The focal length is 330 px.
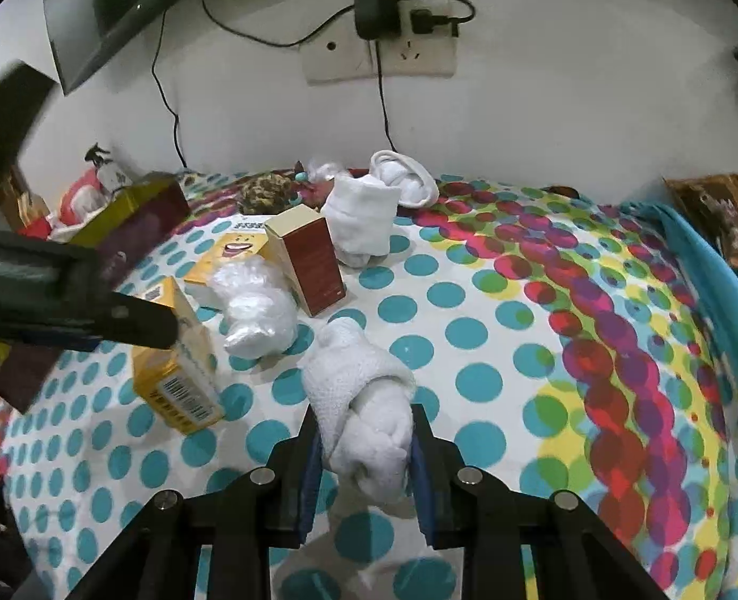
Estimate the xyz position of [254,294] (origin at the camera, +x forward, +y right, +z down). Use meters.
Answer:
(0.176, -0.064, -0.004)

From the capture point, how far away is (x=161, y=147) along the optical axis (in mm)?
485

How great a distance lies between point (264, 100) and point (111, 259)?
0.270m

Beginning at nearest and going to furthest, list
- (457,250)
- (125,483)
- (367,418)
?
(367,418)
(125,483)
(457,250)

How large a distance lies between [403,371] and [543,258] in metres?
0.169

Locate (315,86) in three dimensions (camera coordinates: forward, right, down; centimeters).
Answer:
(32.3, -6.1, -25.2)

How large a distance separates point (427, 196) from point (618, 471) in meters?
0.239

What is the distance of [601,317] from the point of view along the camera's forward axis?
17.2cm

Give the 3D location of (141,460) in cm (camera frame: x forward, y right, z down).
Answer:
(14.1, -13.6, 9.2)

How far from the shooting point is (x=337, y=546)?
0.107 metres

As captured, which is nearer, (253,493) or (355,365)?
(253,493)

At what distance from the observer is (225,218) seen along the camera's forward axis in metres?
0.339

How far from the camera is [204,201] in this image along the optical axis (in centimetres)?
39.8

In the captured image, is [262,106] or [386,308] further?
[262,106]

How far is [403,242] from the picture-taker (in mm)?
250

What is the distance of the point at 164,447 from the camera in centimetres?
14.8

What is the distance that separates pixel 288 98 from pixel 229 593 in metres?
0.441

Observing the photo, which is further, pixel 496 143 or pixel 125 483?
pixel 496 143

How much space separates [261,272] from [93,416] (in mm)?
174

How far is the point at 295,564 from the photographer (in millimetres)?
101

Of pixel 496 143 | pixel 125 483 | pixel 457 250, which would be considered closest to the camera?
pixel 125 483

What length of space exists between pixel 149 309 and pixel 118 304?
20 mm

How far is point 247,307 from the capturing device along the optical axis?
171mm
